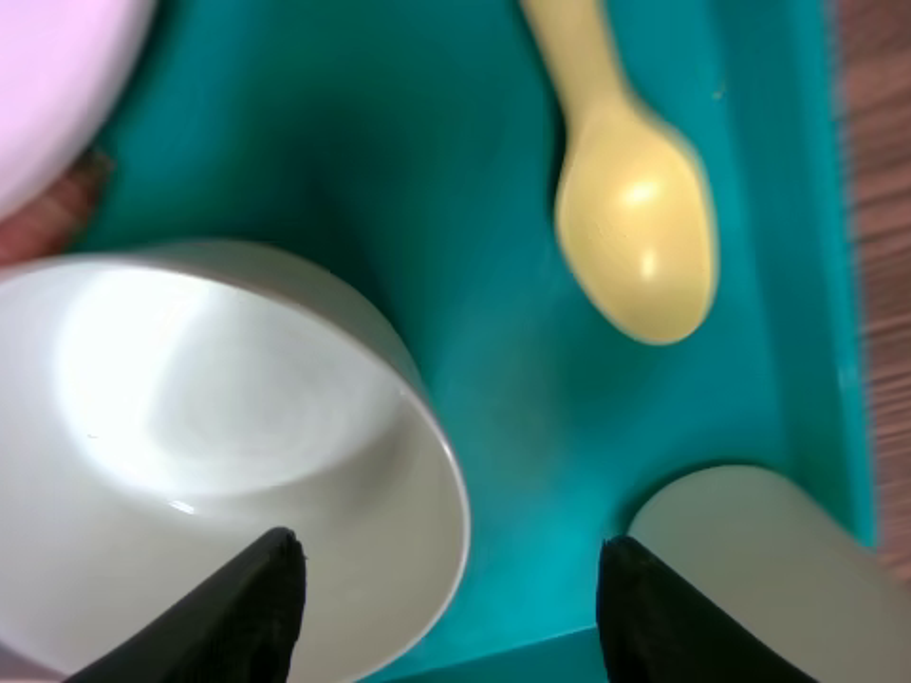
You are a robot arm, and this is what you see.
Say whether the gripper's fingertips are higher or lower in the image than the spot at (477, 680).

Higher

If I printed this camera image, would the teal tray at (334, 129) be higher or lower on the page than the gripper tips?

Higher

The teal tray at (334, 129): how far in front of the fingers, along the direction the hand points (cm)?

7.2 centimeters

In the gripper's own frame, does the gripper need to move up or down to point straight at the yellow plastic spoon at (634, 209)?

Up

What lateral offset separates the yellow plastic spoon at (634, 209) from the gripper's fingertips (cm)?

Right: 4.0 centimeters

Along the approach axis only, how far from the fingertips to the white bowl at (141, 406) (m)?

0.062 meters

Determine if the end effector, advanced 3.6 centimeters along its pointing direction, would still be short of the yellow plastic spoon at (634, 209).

Yes

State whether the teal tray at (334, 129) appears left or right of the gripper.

Left

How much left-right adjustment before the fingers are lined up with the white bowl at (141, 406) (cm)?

Left: 7.9 centimeters

